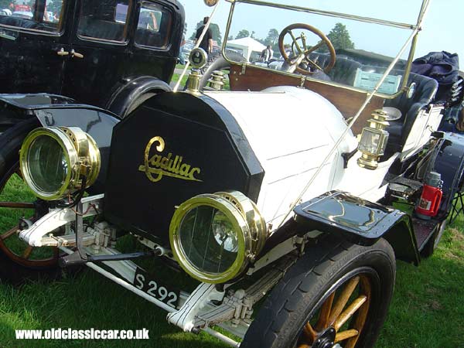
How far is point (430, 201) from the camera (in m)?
3.273
